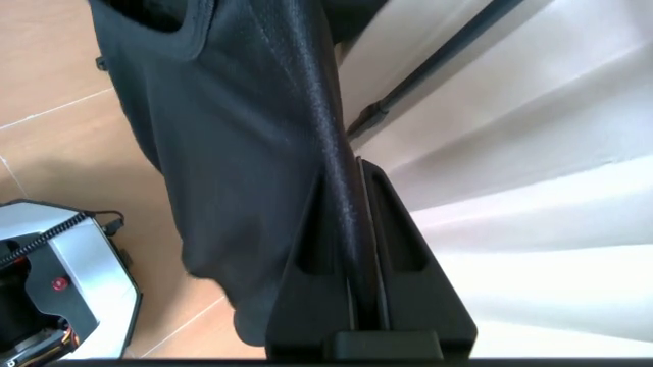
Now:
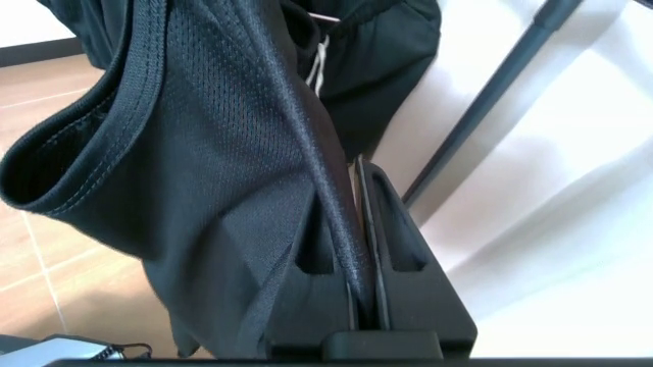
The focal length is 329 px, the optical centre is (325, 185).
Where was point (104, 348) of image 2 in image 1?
[75, 214]
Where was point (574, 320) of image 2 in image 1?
[504, 212]
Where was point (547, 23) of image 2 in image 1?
out of view
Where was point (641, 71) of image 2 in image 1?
out of view
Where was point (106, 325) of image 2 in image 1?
[69, 191]
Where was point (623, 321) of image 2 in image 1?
[540, 215]
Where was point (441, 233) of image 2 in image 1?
[408, 128]
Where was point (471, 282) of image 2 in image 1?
[426, 174]
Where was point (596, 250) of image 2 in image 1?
[540, 159]
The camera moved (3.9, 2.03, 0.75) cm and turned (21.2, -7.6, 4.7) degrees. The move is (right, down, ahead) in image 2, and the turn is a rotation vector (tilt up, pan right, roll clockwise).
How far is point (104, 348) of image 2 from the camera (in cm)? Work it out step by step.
In image 1: (75, 214)
Lens distortion: small
Corrected for the turn = (75, 214) rotated by (-21.2, 7.6, -4.7) degrees = (123, 358)
Parallax in x = 123 − 104 = 19 px
Pixels from centre = 123 − 325 = -202 px
Depth = (focal length × move right − pixels from centre × move ahead) ÷ parallax = (329 × 3.9 − (-202) × 0.75) ÷ 19 = (1283.1 − (-151.5)) ÷ 19 = 1434.6 ÷ 19 = 75.5 cm
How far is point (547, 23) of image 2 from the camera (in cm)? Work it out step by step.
In image 1: out of view, so can't triangulate
Depth ≈ 28.2 cm
